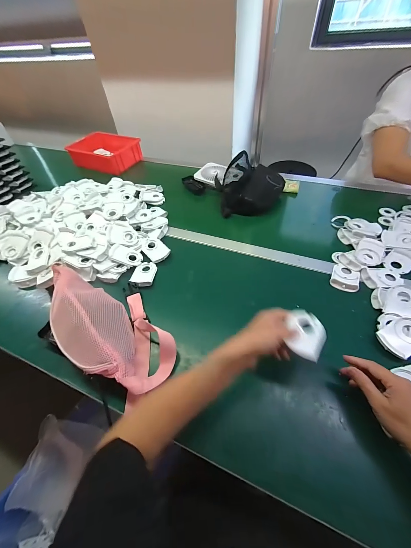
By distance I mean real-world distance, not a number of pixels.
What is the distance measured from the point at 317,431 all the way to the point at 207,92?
4.653ft

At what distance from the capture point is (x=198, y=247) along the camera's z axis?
2.106 ft

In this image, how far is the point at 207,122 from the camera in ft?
4.06

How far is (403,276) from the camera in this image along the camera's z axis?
0.53 m

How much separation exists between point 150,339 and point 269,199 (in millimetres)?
612

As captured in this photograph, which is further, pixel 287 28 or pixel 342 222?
pixel 287 28

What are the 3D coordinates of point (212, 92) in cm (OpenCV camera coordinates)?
(3.3, -91.2, 113.8)

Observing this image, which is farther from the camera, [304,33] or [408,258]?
[304,33]

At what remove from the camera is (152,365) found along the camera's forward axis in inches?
17.11

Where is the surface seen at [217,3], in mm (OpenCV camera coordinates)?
(48, -1065, 890)

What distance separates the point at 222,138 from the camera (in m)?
1.25

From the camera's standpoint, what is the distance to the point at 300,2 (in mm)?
1080

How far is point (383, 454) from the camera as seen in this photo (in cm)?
32.5

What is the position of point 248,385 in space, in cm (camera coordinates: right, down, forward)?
(7.9, 20.4, 41.3)

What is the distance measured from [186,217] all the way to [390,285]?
2.516 feet

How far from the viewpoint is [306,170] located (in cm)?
150.4

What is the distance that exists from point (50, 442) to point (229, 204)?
3.282 ft

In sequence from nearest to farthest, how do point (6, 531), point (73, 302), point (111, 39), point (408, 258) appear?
1. point (73, 302)
2. point (408, 258)
3. point (6, 531)
4. point (111, 39)

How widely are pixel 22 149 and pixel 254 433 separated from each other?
187.1cm

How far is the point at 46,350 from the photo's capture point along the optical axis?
0.48 meters

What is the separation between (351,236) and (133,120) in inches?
52.95

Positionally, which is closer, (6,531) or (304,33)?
(6,531)

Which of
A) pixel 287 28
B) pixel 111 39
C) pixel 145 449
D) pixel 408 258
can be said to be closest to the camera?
pixel 145 449
